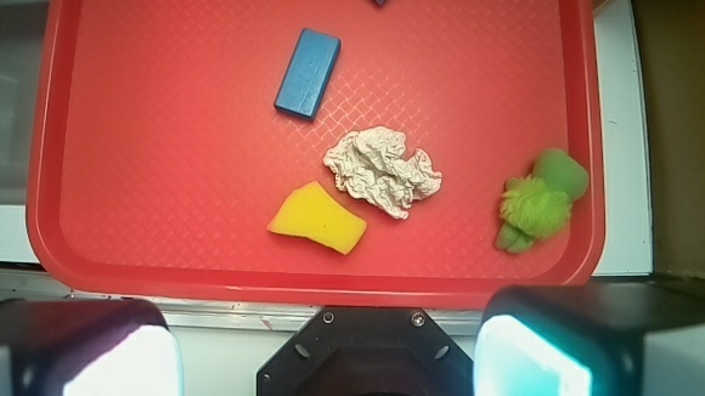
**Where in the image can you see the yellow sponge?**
(317, 220)

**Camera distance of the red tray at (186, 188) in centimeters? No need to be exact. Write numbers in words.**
Twenty-nine centimetres.

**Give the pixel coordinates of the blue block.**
(308, 71)

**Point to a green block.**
No green block in this image.

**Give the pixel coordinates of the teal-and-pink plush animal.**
No teal-and-pink plush animal in this image.

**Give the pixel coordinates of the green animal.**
(536, 201)

